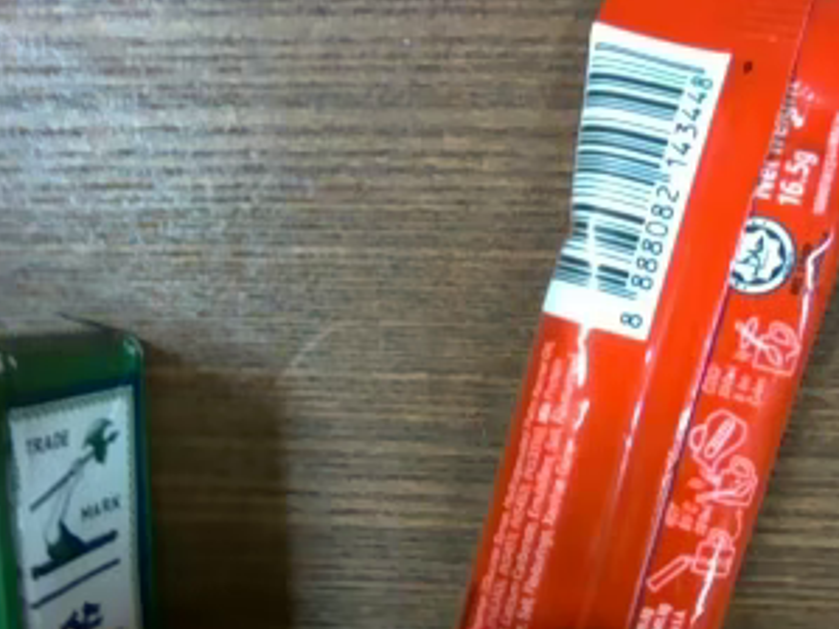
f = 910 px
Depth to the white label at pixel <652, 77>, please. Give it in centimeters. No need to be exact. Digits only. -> 10
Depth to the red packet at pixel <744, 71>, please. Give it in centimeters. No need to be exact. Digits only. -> 10
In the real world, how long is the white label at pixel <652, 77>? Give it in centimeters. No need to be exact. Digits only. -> 3
